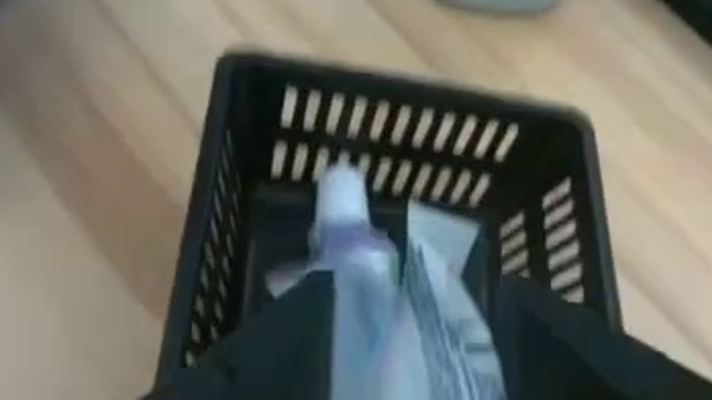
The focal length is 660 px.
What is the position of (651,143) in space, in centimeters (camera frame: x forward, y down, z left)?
(27.3, -2.4, -12.4)

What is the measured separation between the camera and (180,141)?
0.751 feet

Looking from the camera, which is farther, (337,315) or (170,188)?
(170,188)

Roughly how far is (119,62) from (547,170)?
0.15 m

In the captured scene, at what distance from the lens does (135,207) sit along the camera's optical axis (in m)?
0.21

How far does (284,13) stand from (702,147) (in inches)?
7.30

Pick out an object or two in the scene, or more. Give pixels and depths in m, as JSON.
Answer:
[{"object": "white tube", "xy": [392, 321], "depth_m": 0.188}]

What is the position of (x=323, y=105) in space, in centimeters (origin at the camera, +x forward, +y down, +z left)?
(19.4, -2.8, 1.0)

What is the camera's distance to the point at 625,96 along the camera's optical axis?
0.927 ft

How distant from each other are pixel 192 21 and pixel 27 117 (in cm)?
7.1

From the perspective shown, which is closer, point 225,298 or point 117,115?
point 225,298

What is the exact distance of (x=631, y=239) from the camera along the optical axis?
248mm

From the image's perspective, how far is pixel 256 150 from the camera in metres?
0.21

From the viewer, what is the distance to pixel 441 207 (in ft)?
0.74

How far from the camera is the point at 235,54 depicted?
0.18 metres

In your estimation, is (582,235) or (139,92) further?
(139,92)

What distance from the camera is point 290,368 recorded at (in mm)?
73

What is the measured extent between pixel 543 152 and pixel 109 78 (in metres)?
0.15
